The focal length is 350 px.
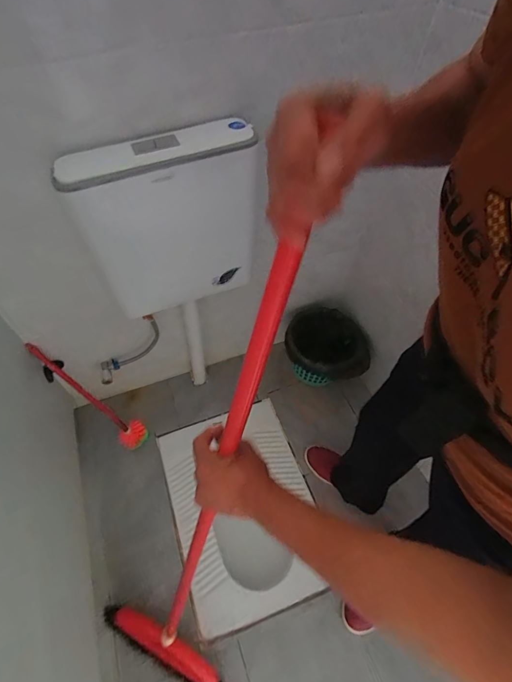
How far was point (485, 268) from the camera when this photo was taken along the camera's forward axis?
236 mm

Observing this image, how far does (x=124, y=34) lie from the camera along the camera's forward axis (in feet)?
1.658

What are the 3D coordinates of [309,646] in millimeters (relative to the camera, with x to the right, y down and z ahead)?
(134, 824, 1049)

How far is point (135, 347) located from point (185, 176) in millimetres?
711

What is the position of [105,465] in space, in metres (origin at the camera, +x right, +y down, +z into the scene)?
(-0.576, 0.467, 1.319)

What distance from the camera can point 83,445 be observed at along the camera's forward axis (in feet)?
4.323

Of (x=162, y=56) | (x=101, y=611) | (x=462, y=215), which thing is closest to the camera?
(x=462, y=215)

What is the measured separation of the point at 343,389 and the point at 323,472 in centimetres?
37.6

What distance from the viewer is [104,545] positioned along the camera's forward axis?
3.825 feet

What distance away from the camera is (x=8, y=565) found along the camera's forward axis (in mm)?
1111

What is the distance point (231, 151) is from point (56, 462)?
4.108ft

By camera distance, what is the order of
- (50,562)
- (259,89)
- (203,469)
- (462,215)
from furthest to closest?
(50,562) > (259,89) > (203,469) > (462,215)

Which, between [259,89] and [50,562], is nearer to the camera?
[259,89]

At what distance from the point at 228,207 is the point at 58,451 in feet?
3.704

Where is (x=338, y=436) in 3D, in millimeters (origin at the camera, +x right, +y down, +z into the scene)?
(321, 376, 1498)

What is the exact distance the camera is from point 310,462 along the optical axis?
4.190ft

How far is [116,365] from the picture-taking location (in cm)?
115.8

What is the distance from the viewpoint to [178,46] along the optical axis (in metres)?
0.562

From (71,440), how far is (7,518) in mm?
298

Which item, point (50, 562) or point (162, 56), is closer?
point (162, 56)

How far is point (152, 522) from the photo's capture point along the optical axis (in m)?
1.243

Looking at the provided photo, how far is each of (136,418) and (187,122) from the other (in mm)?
1033

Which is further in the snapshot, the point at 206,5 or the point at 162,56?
the point at 162,56
